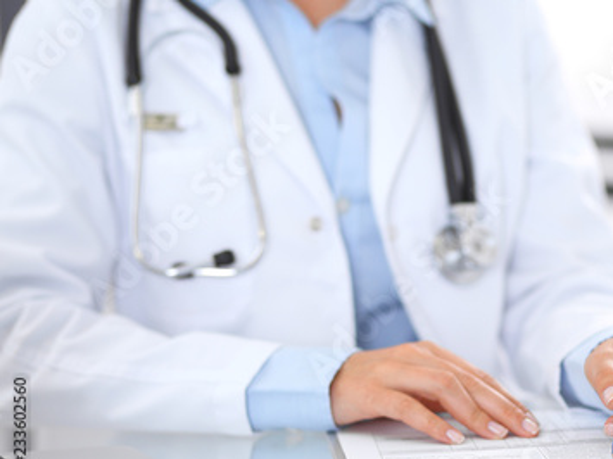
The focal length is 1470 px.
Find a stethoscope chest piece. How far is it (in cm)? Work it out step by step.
Location: (465, 245)
Edge pixels: (461, 283), (468, 204)
Size in pixels = √((468 − 461)² + (283 − 204)²) = 79 px
Actual size ≈ 6.3 cm
Depth = focal length × actual size ÷ size in pixels = 1470 × 6.3 ÷ 79 = 117.2 cm
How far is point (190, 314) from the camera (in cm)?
112.0
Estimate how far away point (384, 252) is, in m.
1.18
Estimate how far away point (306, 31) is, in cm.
118.6
